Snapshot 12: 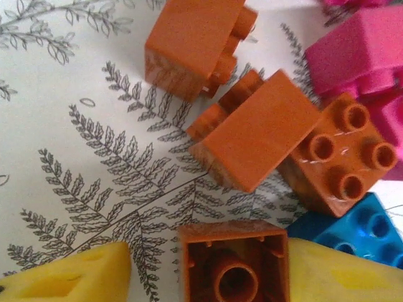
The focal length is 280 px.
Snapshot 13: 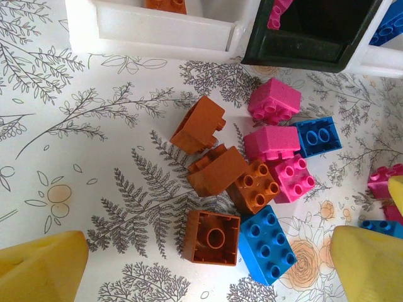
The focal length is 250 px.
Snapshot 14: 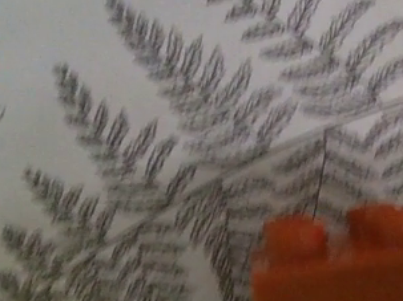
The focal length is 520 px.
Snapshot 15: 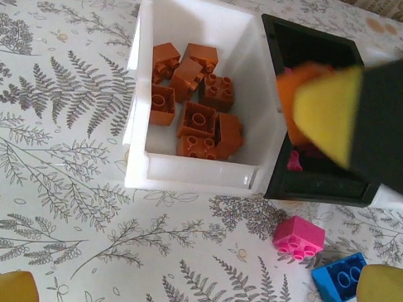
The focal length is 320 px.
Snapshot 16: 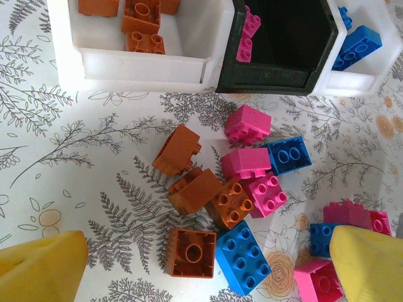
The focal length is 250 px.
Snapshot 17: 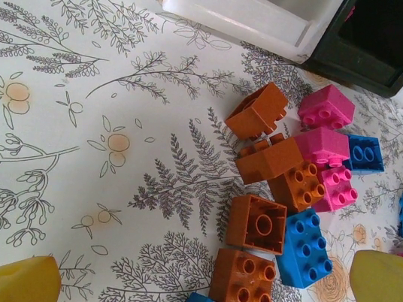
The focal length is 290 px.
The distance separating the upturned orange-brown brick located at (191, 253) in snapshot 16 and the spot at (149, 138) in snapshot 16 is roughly 9.9 cm.
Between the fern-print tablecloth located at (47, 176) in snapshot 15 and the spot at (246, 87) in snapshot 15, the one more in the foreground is the fern-print tablecloth located at (47, 176) in snapshot 15.
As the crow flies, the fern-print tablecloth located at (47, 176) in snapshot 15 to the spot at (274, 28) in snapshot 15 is 25.8 cm.
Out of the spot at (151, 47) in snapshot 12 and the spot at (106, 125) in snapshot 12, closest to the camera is the spot at (151, 47) in snapshot 12.
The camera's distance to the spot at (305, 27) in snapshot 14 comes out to 10.4 cm.
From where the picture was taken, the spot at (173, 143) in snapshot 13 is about 18.5 cm away.
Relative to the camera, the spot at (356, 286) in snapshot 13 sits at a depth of 8.0 cm.
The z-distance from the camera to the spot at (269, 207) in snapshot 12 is 10.8 cm.
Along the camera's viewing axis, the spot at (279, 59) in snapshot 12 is 11.3 cm out.
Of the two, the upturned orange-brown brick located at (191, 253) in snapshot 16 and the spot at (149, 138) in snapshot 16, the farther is the spot at (149, 138) in snapshot 16.
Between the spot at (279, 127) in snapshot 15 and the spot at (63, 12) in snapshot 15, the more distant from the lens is the spot at (63, 12) in snapshot 15.
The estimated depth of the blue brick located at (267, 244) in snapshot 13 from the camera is 17.6 cm.
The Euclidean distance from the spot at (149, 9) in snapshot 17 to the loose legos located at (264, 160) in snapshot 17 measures 13.2 cm.
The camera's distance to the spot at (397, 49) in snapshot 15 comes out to 58.6 cm.
